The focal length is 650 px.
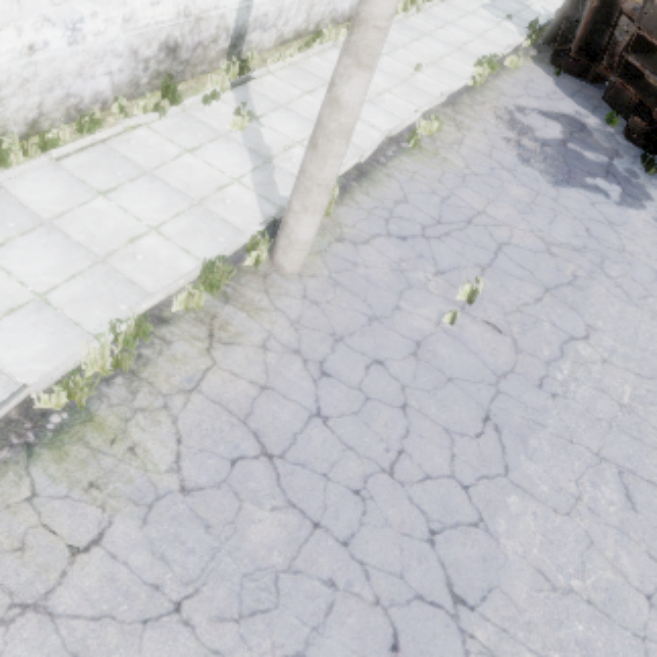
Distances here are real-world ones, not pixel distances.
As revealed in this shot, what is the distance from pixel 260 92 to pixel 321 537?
30.2 feet

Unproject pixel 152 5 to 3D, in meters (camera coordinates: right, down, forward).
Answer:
(-2.95, -5.40, 10.00)

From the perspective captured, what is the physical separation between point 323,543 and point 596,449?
3.95 meters

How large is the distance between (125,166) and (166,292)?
2.92 meters

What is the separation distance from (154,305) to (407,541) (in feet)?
12.6

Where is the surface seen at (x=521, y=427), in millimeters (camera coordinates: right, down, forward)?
(2303, 1133, 8516)

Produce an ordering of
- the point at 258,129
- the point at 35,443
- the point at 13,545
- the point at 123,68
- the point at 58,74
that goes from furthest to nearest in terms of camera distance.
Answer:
the point at 258,129 → the point at 123,68 → the point at 58,74 → the point at 35,443 → the point at 13,545

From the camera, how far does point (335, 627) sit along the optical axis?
20.1ft

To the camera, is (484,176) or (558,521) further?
(484,176)

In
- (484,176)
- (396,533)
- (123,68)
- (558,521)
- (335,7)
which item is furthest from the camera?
(335,7)

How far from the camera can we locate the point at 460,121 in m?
14.5

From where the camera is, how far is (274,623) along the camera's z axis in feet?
19.6

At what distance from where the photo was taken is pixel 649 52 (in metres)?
17.4

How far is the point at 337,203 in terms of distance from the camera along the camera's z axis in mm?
10744

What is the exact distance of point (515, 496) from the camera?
7.76 metres

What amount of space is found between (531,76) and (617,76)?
219 centimetres

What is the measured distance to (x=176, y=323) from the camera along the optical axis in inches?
309

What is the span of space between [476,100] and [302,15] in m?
4.70

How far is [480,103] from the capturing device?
1567 centimetres

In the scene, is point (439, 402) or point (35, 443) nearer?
point (35, 443)

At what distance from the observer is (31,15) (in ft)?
26.4

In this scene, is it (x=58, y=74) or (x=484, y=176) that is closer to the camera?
(x=58, y=74)

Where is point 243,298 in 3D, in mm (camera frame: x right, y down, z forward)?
(-1137, -424, 8507)
